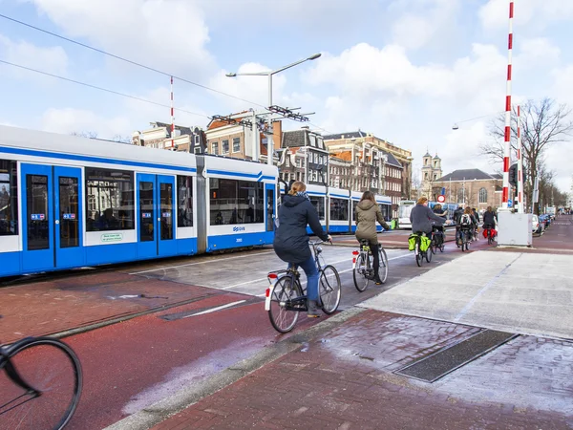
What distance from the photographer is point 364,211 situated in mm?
7500

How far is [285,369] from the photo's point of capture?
3725 mm

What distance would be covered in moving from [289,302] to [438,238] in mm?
10012

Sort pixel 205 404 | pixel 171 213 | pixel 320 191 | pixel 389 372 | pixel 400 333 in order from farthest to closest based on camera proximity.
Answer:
pixel 320 191, pixel 171 213, pixel 400 333, pixel 389 372, pixel 205 404

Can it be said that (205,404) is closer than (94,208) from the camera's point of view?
Yes

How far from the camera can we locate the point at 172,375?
3723 millimetres

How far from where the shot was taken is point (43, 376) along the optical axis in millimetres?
2600

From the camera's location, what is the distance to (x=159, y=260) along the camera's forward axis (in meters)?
11.5

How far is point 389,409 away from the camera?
2.99 metres

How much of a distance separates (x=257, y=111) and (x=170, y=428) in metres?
19.0

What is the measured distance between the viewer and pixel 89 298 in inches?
263

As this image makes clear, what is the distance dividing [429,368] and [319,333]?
1.38m

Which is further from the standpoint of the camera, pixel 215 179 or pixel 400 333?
pixel 215 179

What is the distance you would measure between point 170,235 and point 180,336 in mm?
6351

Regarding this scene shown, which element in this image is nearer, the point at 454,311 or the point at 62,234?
the point at 454,311

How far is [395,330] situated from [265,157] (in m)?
43.3

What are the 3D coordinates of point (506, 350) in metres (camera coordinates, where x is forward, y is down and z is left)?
(4.20, 1.33, -2.17)

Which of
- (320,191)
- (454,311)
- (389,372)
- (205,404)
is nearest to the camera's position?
(205,404)

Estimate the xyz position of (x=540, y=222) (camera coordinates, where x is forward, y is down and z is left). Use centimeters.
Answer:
(3216, 54, -1915)

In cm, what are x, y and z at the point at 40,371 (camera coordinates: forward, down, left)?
(252, 93, 146)

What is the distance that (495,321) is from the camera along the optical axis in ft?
17.0

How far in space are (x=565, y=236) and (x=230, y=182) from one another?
2408 centimetres

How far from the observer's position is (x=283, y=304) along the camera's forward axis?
190 inches
